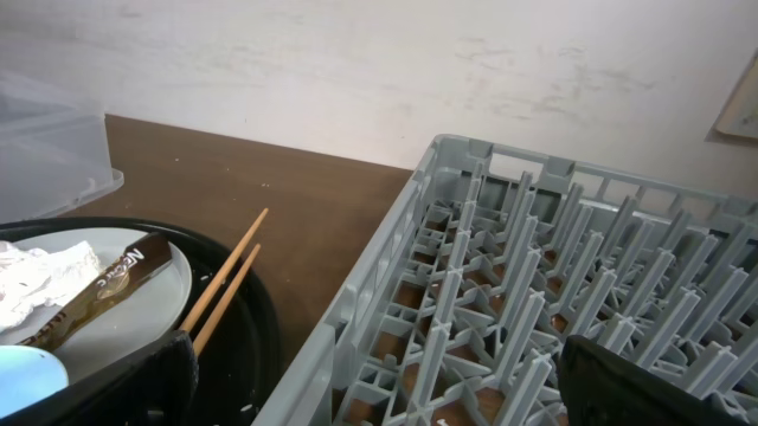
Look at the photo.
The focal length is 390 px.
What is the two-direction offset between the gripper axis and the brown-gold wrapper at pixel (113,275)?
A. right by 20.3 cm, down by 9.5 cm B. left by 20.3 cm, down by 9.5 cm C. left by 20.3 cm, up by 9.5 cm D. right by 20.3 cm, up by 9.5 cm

B

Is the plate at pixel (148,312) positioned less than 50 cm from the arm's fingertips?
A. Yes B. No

A

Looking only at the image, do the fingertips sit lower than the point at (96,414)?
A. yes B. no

B

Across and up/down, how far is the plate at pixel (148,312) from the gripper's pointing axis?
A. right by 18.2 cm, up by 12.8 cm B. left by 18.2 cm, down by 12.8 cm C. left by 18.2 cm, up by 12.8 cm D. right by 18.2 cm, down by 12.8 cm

B

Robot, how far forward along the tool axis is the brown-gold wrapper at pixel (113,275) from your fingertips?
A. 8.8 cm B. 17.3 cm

B

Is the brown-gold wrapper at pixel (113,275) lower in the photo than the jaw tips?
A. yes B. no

B

